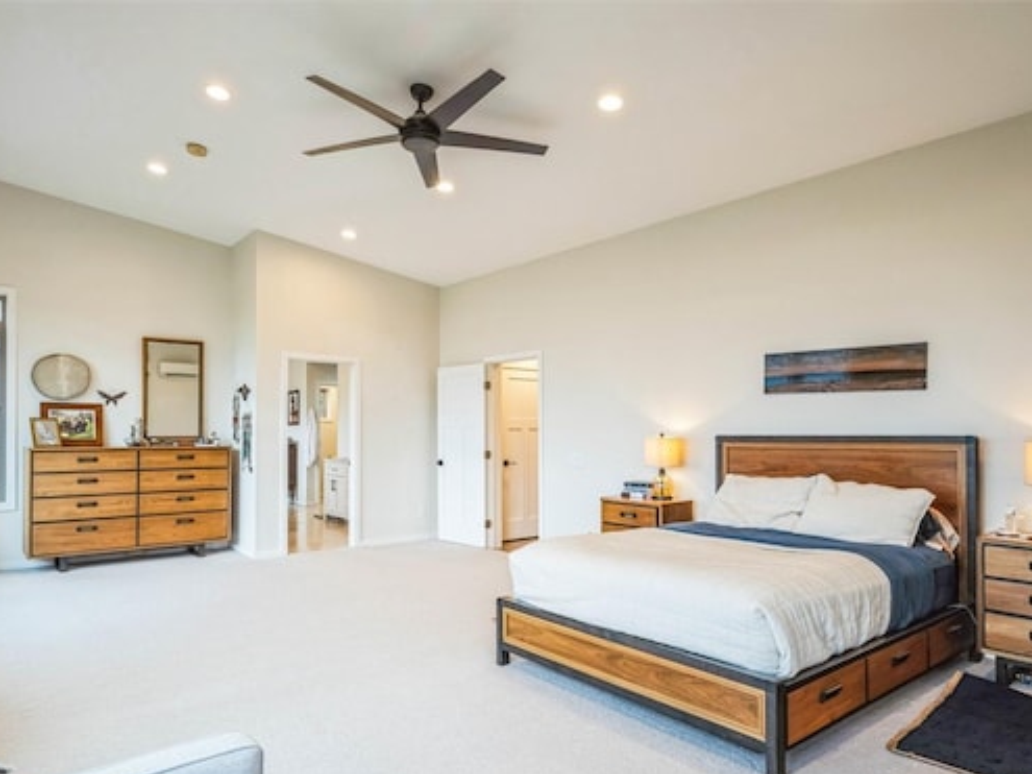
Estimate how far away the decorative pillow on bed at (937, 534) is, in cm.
381.2
